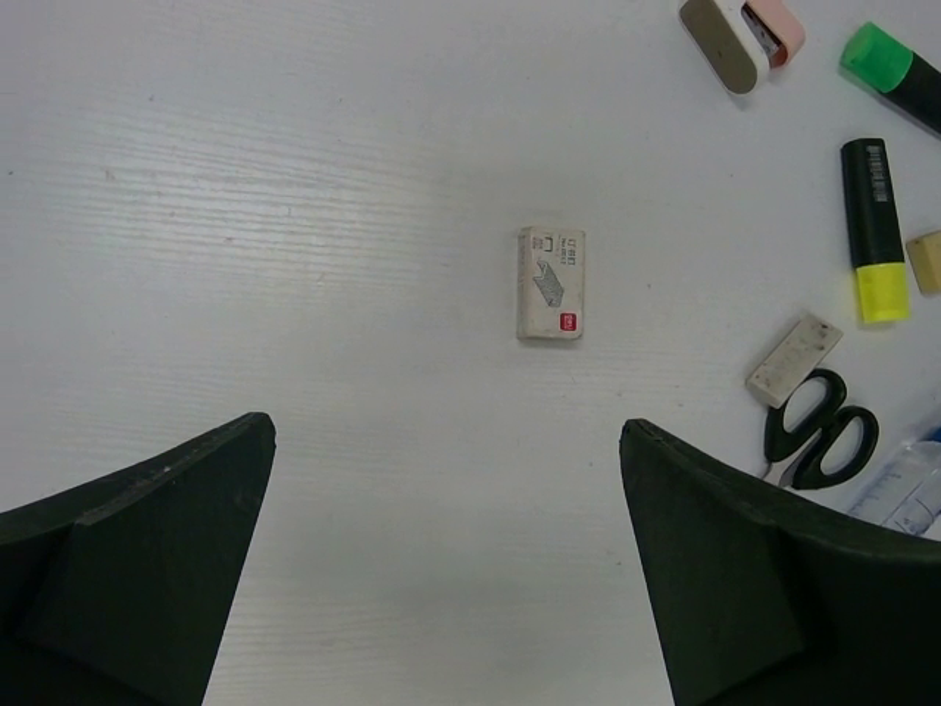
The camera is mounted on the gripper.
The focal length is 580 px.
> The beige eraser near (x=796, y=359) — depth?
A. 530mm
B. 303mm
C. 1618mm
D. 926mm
B. 303mm
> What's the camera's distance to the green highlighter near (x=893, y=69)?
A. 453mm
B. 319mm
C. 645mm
B. 319mm
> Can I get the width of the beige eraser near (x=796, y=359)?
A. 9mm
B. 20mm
B. 20mm
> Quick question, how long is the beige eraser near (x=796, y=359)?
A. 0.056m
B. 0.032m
A. 0.056m
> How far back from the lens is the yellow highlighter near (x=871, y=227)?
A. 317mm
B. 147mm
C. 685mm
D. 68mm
A. 317mm
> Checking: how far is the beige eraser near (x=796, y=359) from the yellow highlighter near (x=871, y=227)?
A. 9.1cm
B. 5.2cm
A. 9.1cm
